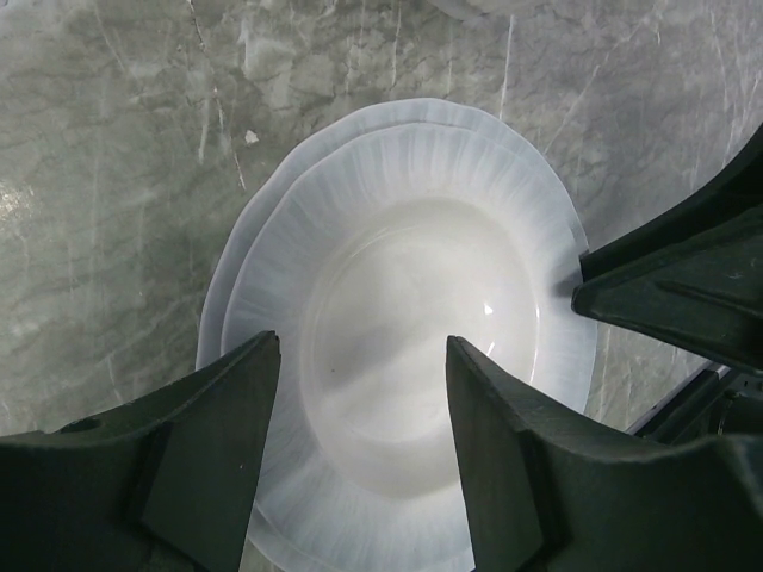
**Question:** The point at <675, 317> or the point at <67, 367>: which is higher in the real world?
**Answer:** point at <675, 317>

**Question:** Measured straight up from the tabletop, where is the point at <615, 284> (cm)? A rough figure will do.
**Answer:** 8

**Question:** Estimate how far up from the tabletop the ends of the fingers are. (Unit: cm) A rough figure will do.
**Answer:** 6

